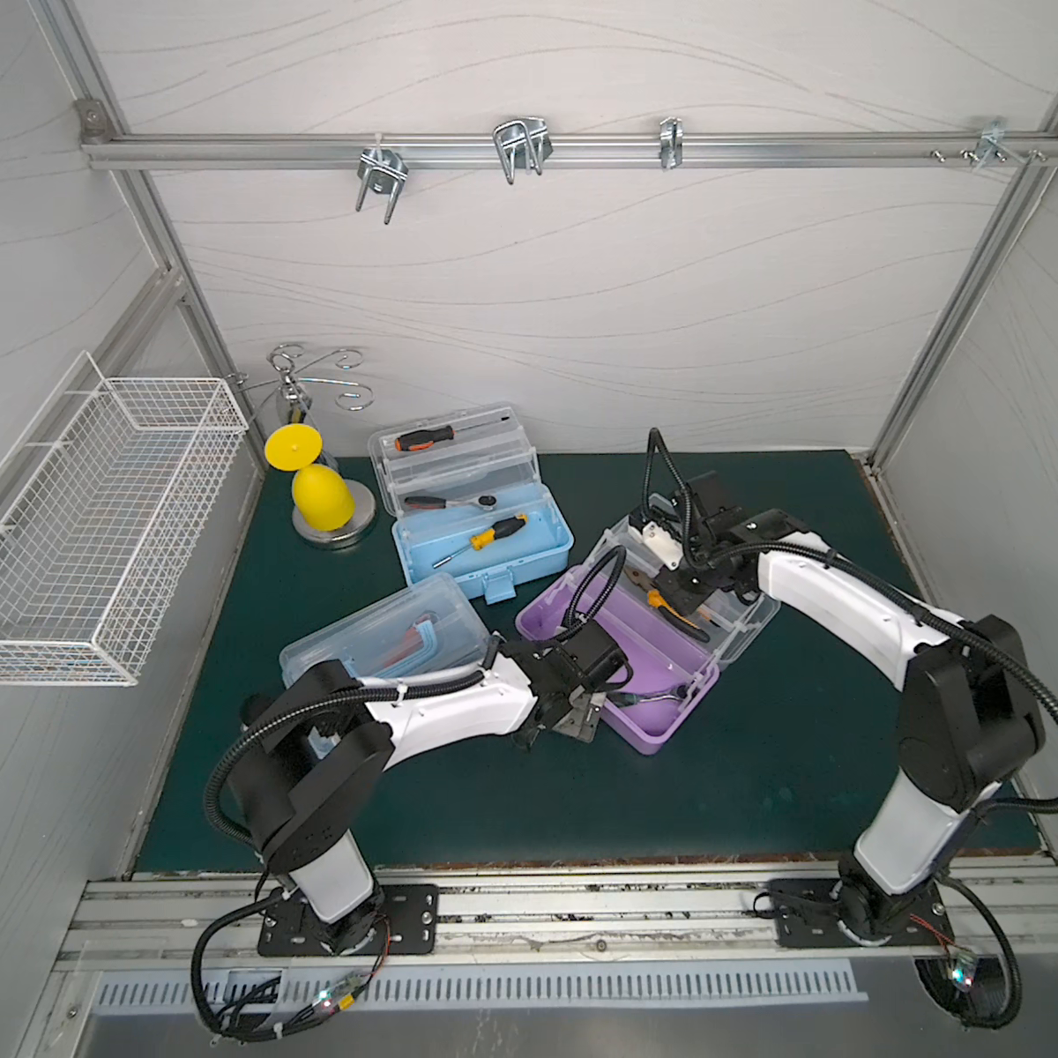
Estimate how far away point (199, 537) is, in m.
0.722
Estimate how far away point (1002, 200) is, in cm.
90.6
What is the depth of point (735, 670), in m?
0.932
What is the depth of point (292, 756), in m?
0.476
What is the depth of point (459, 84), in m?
0.780
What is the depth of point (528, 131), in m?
0.777
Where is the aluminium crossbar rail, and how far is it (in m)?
(578, 147), 0.799 m
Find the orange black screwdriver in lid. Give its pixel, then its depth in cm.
(411, 442), 105.9 cm
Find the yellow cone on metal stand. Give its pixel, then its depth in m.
(328, 508), 0.968 m
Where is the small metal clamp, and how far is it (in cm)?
(671, 145), 80.5 cm
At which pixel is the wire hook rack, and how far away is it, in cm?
(295, 382), 92.0 cm
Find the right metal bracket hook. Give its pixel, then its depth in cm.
(992, 140), 78.5 cm
